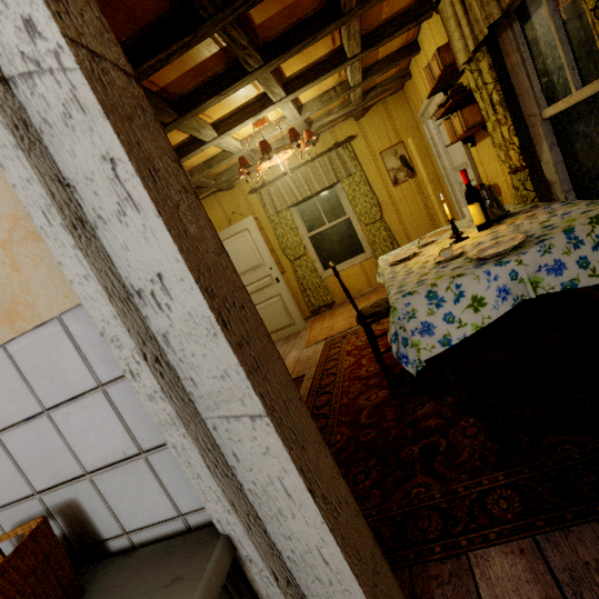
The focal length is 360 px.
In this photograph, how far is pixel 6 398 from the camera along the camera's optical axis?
898mm

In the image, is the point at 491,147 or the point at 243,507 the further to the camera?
the point at 491,147

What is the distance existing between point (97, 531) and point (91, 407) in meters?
0.36

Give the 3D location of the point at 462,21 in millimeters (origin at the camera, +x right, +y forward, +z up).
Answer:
(1128, 2369, 1910)

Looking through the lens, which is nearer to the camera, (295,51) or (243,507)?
(243,507)

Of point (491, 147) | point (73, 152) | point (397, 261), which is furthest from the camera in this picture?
point (491, 147)

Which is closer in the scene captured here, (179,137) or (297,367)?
(179,137)

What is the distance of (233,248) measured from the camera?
6.01 meters

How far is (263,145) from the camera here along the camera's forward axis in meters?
3.84

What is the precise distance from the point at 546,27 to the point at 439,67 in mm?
1183

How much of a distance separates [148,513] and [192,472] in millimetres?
251

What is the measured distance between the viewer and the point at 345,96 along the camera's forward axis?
177 inches

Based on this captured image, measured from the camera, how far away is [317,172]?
612 centimetres

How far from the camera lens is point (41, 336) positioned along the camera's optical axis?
835 mm

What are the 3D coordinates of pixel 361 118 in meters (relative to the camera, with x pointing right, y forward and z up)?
(1.07, 5.95, 3.07)

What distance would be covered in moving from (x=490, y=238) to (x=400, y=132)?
441cm

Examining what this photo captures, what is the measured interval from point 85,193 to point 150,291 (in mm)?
227

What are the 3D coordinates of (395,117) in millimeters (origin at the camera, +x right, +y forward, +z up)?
(1616, 5848, 3054)

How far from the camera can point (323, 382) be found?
362cm

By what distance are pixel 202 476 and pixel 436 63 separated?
12.3 ft

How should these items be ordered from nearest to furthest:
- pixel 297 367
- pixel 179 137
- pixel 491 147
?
pixel 491 147, pixel 179 137, pixel 297 367

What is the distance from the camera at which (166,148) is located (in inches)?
33.8

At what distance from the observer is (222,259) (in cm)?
89
